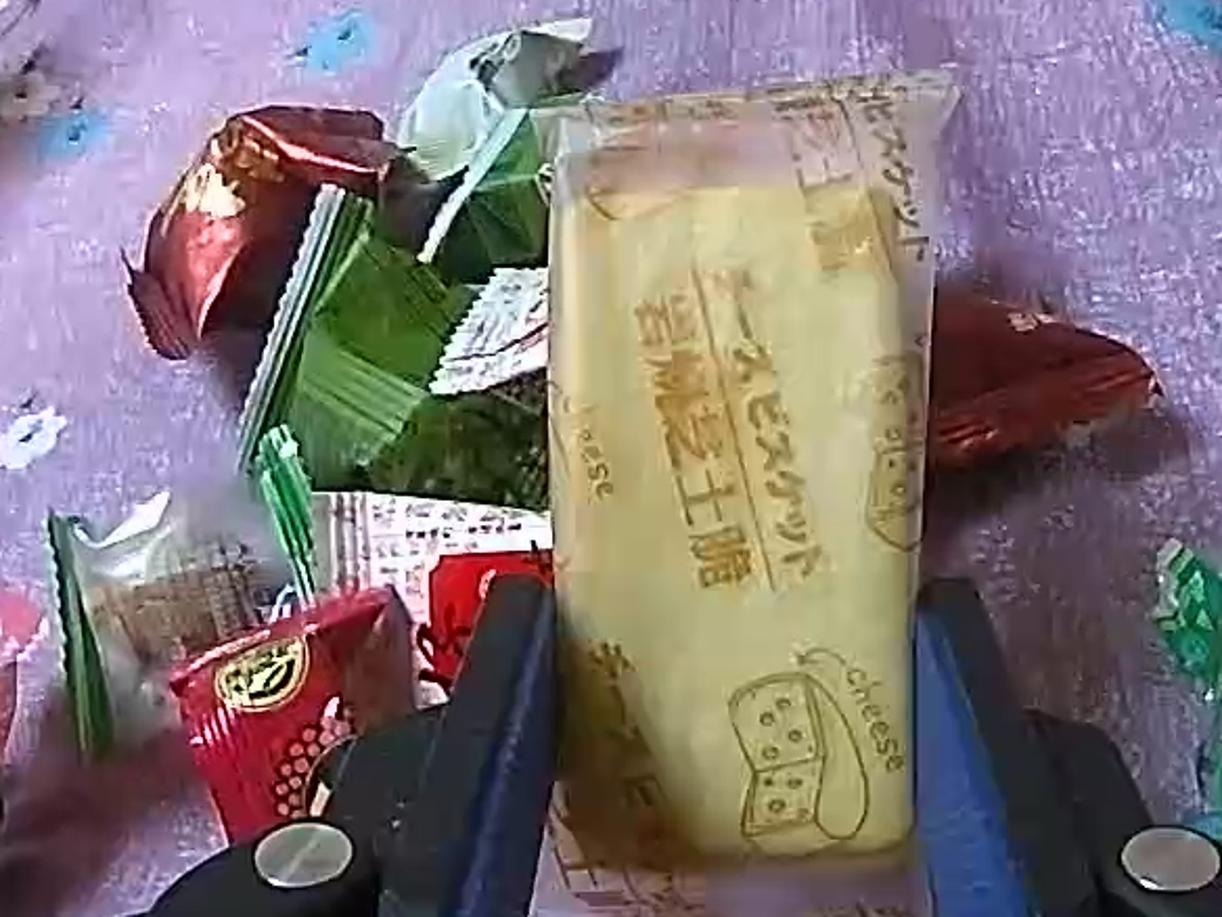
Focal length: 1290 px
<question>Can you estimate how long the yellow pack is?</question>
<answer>Estimated 7.5 cm.</answer>
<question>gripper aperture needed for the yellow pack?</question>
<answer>Best guess: 3.5 cm.</answer>
